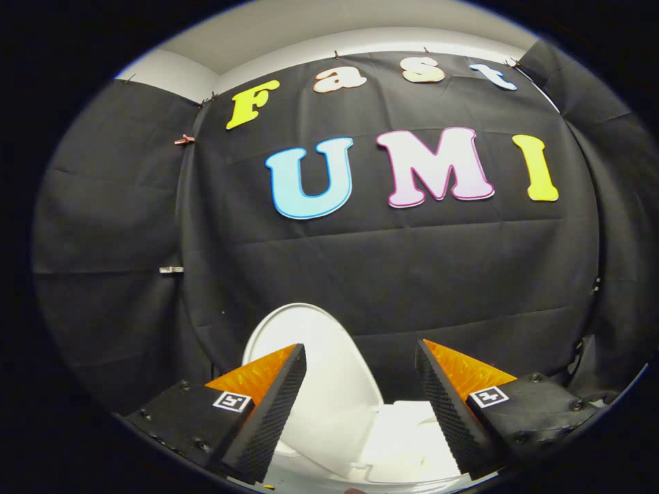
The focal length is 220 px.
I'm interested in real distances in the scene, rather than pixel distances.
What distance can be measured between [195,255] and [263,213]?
11.5cm

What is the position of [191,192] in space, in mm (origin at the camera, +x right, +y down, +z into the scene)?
(-180, -79, 234)

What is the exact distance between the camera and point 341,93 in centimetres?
17.2

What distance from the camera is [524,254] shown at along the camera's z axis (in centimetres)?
12.7

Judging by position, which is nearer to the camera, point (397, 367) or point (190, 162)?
point (397, 367)

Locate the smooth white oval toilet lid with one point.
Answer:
[321,370]

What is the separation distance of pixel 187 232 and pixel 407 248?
245mm

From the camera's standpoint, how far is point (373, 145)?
16.2cm

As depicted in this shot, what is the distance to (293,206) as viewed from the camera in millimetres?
182

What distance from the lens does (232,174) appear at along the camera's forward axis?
0.21 metres

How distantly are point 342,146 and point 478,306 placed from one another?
190 millimetres

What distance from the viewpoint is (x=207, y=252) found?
221 mm

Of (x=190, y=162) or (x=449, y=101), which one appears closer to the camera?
(x=449, y=101)

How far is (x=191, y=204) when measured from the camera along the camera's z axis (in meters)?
0.23

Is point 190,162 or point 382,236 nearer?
point 382,236

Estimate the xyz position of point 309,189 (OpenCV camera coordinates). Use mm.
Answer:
(-17, -55, 178)

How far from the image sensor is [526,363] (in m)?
0.12

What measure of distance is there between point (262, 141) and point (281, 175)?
2.46 inches
